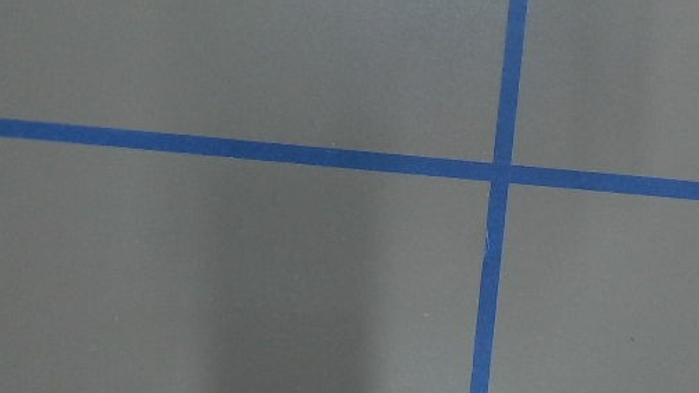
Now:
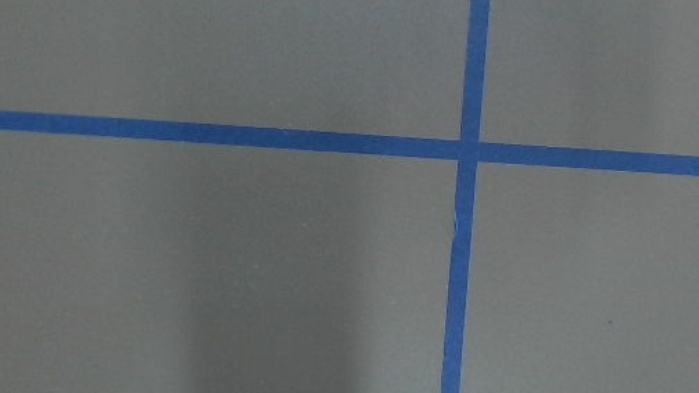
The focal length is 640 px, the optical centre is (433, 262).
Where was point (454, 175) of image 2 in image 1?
[486, 196]
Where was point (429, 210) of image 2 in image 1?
[462, 228]
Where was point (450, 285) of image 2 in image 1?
[480, 300]
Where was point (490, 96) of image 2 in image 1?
[522, 122]
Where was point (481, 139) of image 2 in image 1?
[513, 162]
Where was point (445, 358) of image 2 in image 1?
[474, 370]
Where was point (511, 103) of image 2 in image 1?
[542, 129]
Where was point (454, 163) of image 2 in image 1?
[486, 184]
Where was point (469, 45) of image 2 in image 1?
[504, 73]
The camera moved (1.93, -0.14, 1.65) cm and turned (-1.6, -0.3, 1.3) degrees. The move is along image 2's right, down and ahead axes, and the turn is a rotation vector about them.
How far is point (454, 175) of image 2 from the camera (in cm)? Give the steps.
In image 1: (486, 196)
Lens distortion: small
Without the rotation = (486, 196) rotated by (1.6, 0.3, -1.3) degrees = (488, 177)
Disparity in x = 488 - 454 = 34 px
Pixels from centre = 488 - 433 = 55 px
Depth = (focal length · move right - pixels from centre · move ahead) / disparity = (640 · 1.93 - 55 · 1.65) / 34 = (1235.2 - 90.75) / 34 = 1144.45 / 34 = 33.7 cm
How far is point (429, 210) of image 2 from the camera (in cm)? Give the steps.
In image 1: (462, 228)
Lens distortion: small
Without the rotation = (462, 228) rotated by (1.6, 0.3, -1.3) degrees = (464, 209)
Disparity in x = 464 - 429 = 35 px
Pixels from centre = 464 - 433 = 31 px
Depth = (focal length · move right - pixels from centre · move ahead) / disparity = (640 · 1.93 - 31 · 1.65) / 35 = (1235.2 - 51.15) / 35 = 1184.05 / 35 = 33.8 cm
